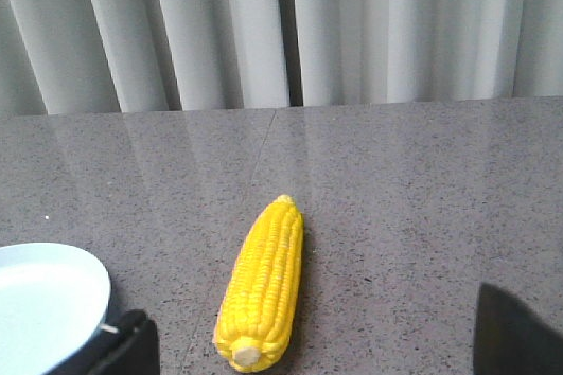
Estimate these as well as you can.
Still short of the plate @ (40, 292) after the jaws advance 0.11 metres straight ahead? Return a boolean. true
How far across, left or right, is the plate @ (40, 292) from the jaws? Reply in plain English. Lining my fingers up with the plate @ (40, 292) takes a sideways move of 0.216 metres left.
